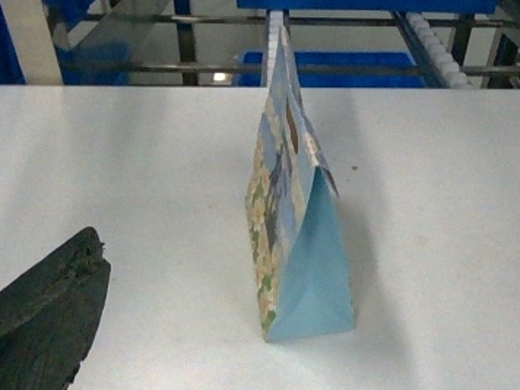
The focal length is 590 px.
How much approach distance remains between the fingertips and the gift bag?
Along the gripper's pointing direction, the gift bag lies ahead of the fingertips by 0.16 m.
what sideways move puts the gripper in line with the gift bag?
To line the gripper up with the gift bag, it needs to move 0.01 m left.
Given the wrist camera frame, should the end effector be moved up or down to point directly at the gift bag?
To face the gift bag head-on, the arm should shift in its camera frame down.
